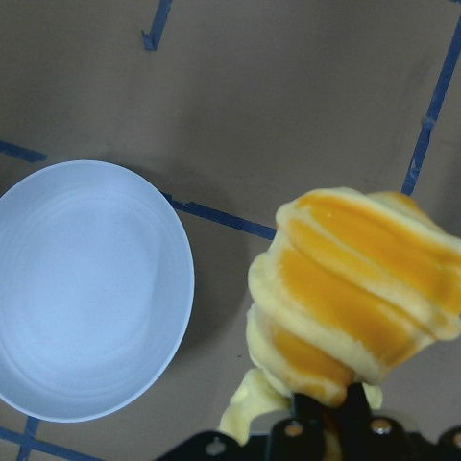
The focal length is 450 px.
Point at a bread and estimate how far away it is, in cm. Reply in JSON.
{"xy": [361, 289], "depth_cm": 15.8}
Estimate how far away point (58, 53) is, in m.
0.37
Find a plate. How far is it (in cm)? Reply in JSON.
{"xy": [79, 289], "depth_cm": 37.6}
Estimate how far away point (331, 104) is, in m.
0.37
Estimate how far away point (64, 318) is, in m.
0.38
